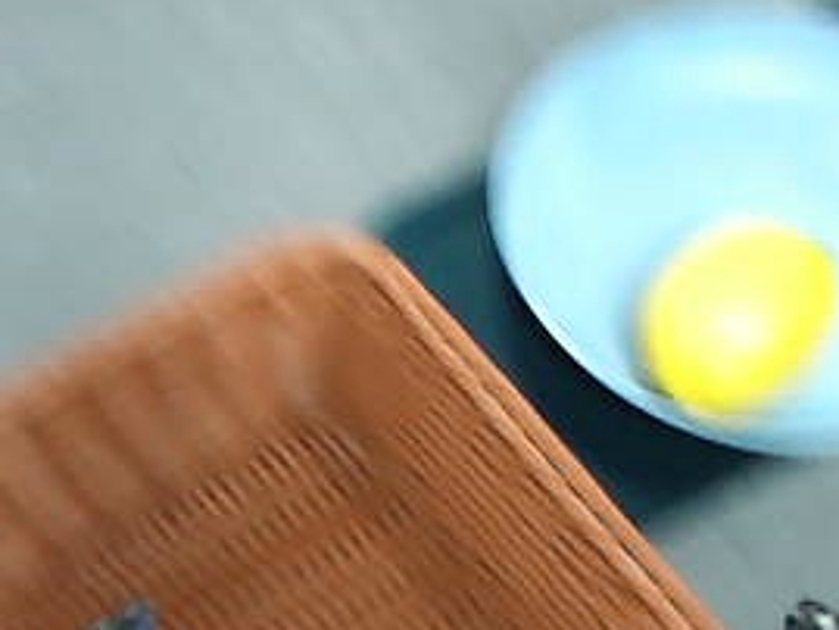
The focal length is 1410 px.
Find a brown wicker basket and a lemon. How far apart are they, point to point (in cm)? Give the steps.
Brown wicker basket: at (403, 600), depth ≈ 45.8 cm
Lemon: at (737, 316), depth ≈ 47.4 cm
Difference across the image ≈ 14.5 cm
Depth difference = 47.4 − 45.8 = 1.6 cm
Distance = √(difference across the image² + depth difference²) = √(14.5² + 1.6²) = 14.6 cm
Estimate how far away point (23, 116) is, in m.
0.59
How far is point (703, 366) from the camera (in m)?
0.47
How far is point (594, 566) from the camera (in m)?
0.41
